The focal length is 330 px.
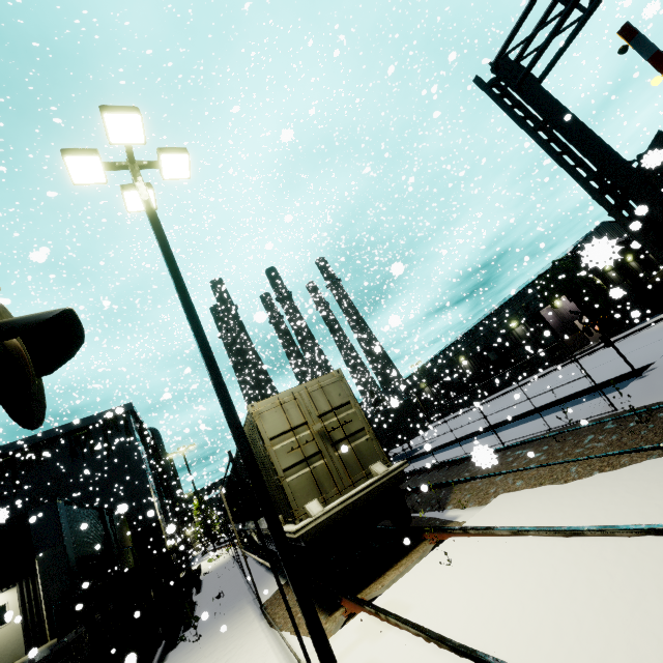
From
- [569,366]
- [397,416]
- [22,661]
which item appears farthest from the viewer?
[569,366]

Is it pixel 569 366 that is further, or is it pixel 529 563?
pixel 569 366

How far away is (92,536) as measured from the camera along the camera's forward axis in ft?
60.5

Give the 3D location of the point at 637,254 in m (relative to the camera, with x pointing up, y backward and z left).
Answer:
(8.08, -34.72, -32.06)

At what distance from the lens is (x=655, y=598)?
2.76 m

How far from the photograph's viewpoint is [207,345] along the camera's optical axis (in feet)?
19.1

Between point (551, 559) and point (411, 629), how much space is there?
186 centimetres

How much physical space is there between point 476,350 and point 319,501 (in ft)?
126

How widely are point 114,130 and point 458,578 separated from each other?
390 inches

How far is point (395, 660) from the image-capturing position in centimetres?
373

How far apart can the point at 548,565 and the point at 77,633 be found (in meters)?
13.2

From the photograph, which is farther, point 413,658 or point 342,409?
point 342,409

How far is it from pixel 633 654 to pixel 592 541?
1735 mm

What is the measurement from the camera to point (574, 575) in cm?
350

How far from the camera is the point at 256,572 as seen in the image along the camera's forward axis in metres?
13.1

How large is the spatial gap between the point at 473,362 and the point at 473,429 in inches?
960

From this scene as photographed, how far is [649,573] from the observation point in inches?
119

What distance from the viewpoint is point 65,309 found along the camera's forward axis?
6.23 ft

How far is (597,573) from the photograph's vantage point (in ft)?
11.0

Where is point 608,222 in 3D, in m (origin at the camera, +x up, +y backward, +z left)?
(12.03, -36.50, -30.51)

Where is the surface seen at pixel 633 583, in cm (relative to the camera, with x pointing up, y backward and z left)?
(-229, -301, -274)

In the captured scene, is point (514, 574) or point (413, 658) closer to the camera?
point (413, 658)

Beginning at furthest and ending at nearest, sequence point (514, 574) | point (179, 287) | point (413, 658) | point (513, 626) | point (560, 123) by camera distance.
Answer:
point (560, 123) > point (179, 287) > point (514, 574) > point (413, 658) > point (513, 626)
